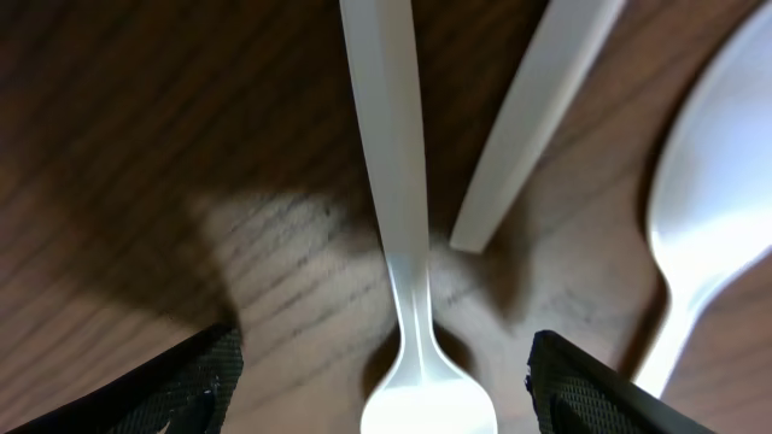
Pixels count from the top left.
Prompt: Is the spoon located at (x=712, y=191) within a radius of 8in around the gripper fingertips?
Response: yes

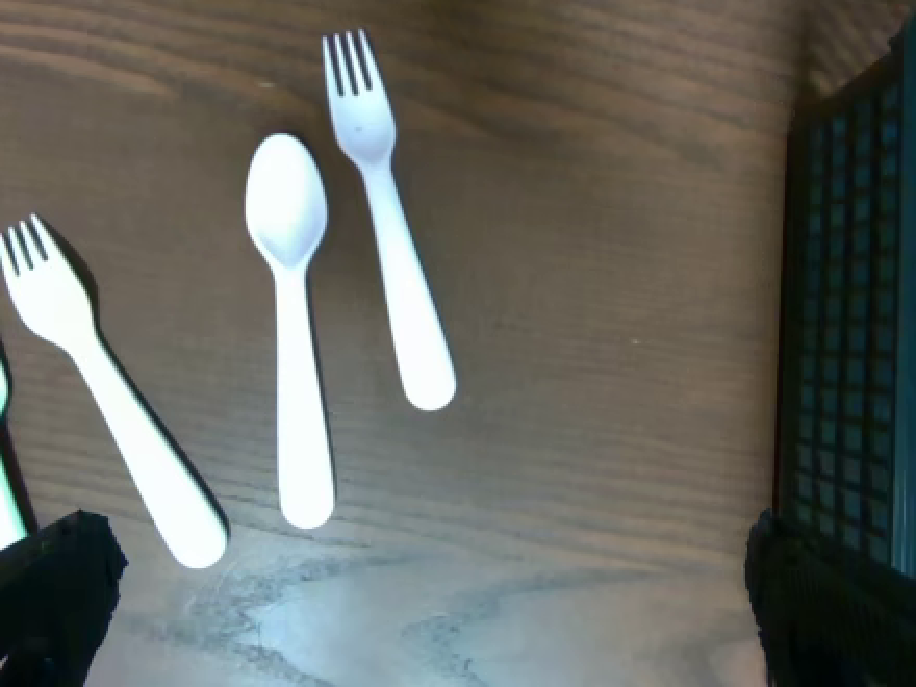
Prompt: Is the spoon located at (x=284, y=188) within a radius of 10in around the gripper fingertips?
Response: yes

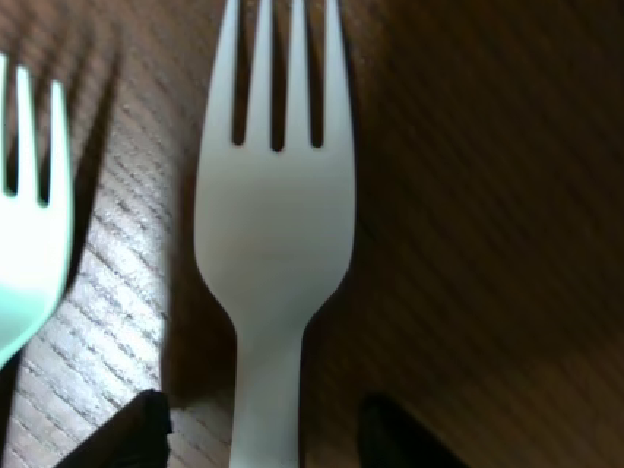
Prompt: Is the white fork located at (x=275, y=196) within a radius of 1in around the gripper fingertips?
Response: no

